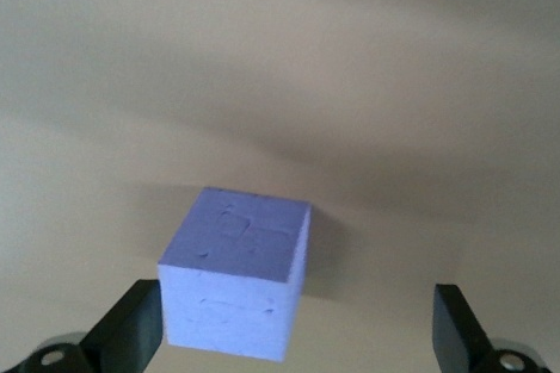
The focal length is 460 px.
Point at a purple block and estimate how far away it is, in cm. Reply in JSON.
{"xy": [235, 273], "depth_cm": 20.7}
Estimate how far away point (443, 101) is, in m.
0.215
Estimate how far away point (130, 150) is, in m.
0.254
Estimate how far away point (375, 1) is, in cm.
19.8
